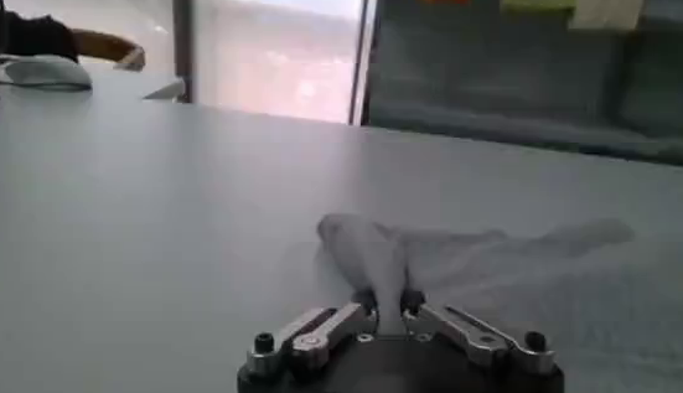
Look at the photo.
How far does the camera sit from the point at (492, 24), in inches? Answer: 54.3 inches
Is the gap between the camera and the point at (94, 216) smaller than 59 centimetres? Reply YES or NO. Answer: YES
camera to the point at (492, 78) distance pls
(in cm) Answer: 145.4 centimetres
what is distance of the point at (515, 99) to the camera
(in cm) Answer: 143.6 centimetres
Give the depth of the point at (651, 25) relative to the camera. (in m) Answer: 1.116 metres
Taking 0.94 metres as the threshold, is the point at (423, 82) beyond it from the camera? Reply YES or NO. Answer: YES
